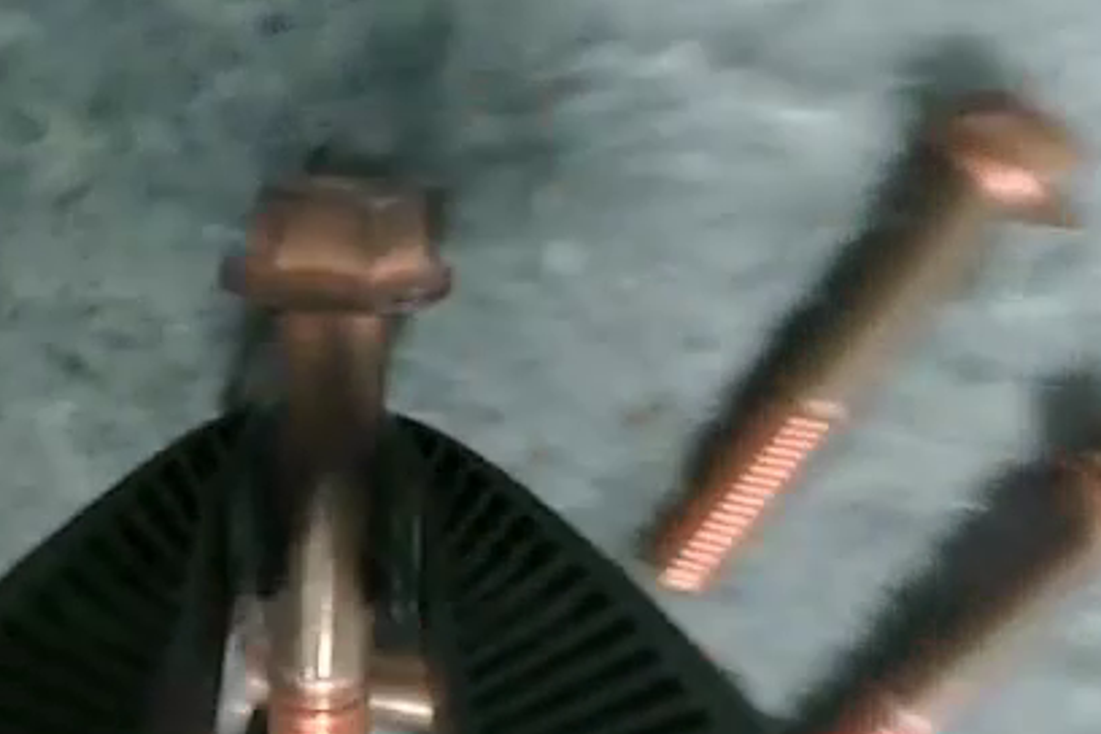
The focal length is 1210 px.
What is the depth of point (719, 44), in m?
0.161
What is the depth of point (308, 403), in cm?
12.2
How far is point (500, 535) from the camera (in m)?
0.108
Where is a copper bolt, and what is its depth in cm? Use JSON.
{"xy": [1002, 152], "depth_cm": 15.0}
